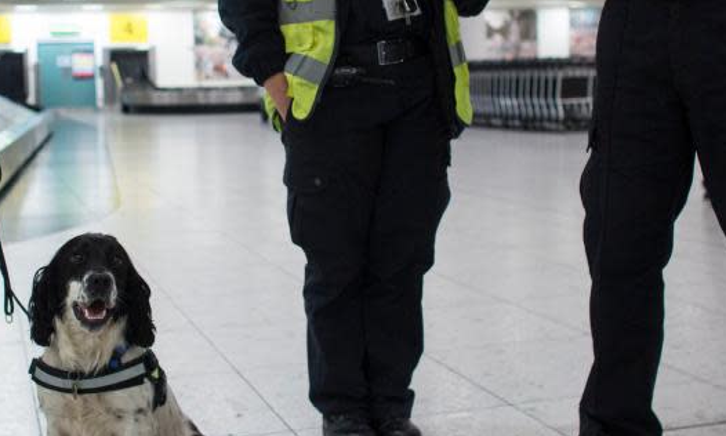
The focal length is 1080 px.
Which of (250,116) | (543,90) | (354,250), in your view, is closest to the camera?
(354,250)

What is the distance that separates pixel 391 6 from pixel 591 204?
72 cm

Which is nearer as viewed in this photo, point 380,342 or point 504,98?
point 380,342

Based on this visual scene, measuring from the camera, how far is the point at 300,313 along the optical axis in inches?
185

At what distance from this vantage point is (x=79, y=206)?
863 centimetres

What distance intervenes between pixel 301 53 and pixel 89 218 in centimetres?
544

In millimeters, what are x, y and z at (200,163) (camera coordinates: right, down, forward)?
(-1974, -663, 13013)

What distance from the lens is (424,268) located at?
2.96 metres

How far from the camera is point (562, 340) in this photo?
13.8 ft

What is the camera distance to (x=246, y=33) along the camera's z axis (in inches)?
109

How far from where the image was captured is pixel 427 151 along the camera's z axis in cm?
288

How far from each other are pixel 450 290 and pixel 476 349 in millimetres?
1125

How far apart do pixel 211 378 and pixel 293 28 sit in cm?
142

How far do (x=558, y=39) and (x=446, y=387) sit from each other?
42480mm

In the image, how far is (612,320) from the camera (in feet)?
8.56

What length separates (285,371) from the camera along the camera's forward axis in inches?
148

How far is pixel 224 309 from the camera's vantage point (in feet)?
15.7

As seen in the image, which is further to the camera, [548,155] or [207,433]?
[548,155]

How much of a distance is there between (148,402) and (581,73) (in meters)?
16.8

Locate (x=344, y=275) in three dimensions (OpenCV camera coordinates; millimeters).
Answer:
(-51, 152, 2861)

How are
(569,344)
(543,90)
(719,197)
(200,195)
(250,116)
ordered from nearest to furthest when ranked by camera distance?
(719,197) < (569,344) < (200,195) < (543,90) < (250,116)

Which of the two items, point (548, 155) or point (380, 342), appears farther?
point (548, 155)

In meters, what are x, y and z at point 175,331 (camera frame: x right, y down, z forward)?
(-0.77, 0.47, 4.38)
